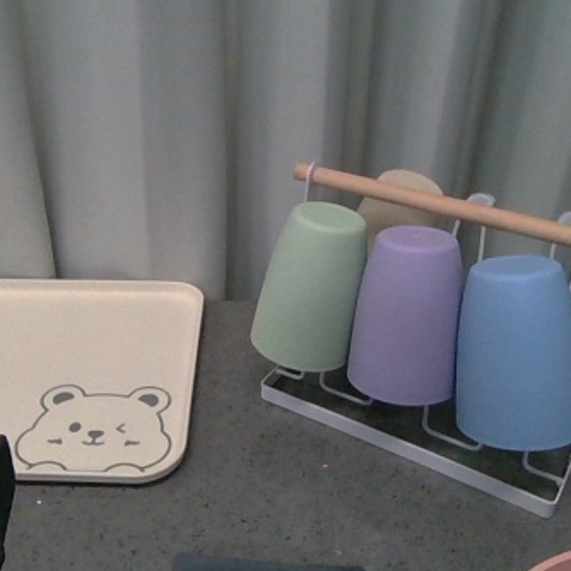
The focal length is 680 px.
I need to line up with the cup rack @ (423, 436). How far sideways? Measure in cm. 13.4 cm to the right
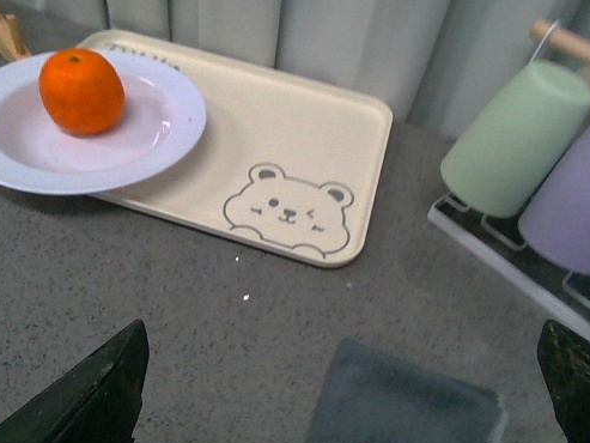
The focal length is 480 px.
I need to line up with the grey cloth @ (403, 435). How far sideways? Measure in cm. 6.1 cm to the right
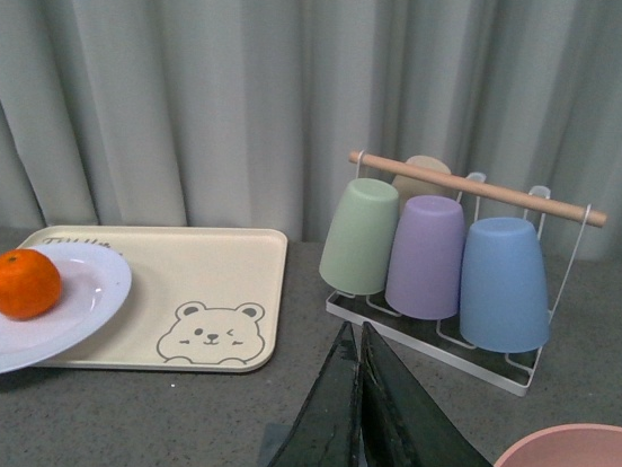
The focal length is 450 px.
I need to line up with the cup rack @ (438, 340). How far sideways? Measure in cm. 13.0 cm to the right
